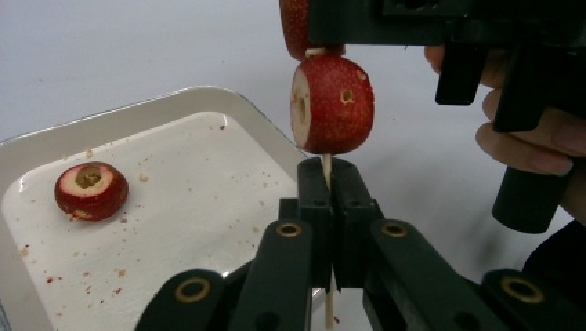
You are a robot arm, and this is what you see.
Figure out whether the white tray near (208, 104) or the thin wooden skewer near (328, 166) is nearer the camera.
the thin wooden skewer
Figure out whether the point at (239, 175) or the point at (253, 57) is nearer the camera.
the point at (239, 175)
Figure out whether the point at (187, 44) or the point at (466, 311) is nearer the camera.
the point at (466, 311)
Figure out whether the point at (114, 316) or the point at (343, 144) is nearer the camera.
the point at (343, 144)
